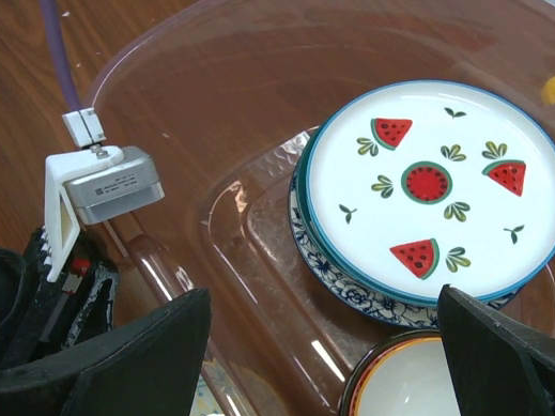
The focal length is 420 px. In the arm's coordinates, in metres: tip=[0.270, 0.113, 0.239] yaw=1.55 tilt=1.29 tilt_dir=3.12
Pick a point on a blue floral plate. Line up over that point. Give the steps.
Blue floral plate: at (359, 297)
Going straight down, the gripper lands at: (323, 373)
Error right in the image ≈ 0.028 m
Error up in the image ≈ 0.051 m
Image right, in the arm's axes = (cos(yaw), sin(yaw)) = (cos(1.55), sin(1.55)) = (0.021, 1.000)
Image up, in the arm's axes = (-sin(yaw), cos(yaw)) = (-1.000, 0.021)
Move = error right * image right + error up * image up = 0.028 * (0.021, 1.000) + 0.051 * (-1.000, 0.021) = (-0.050, 0.029) m
New position = tip + move = (0.270, 0.113) + (-0.050, 0.029) = (0.220, 0.142) m
Length of the move = sqrt((-0.050)^2 + 0.029^2) = 0.058 m
Lined up before moving (within 0.02 m)? 0.058 >= 0.02, so no
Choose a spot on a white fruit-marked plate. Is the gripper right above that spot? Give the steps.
White fruit-marked plate: at (436, 185)
Going straight down, the gripper lands at: (323, 373)
Error right in the image ≈ 0.092 m
Error up in the image ≈ 0.139 m
Image right, in the arm's axes = (cos(yaw), sin(yaw)) = (cos(1.55), sin(1.55)) = (0.021, 1.000)
Image up, in the arm's axes = (-sin(yaw), cos(yaw)) = (-1.000, 0.021)
Move = error right * image right + error up * image up = 0.092 * (0.021, 1.000) + 0.139 * (-1.000, 0.021) = (-0.137, 0.095) m
New position = tip + move = (0.270, 0.113) + (-0.137, 0.095) = (0.133, 0.208) m
Length of the move = sqrt((-0.137)^2 + 0.095^2) = 0.167 m
Lined up (within 0.02 m)? 0.167 >= 0.02, so no
